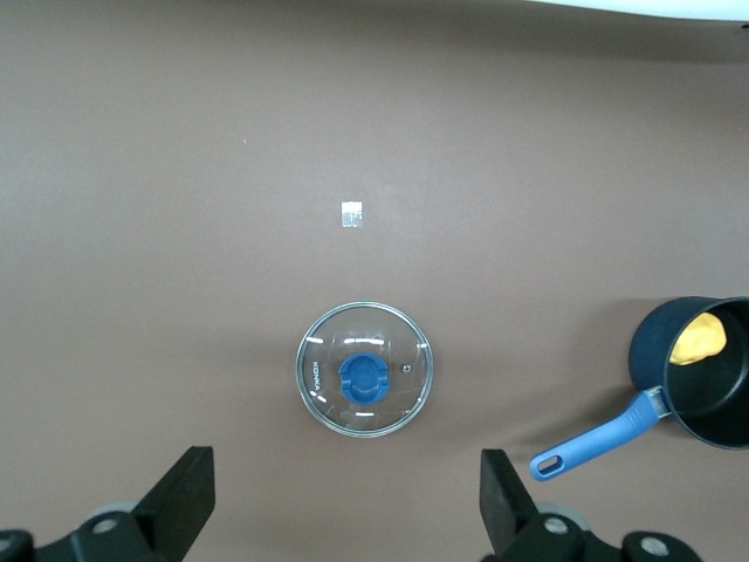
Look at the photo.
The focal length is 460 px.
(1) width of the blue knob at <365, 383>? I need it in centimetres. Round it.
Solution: 6 centimeters
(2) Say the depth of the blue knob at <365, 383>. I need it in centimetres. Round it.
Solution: 54 centimeters
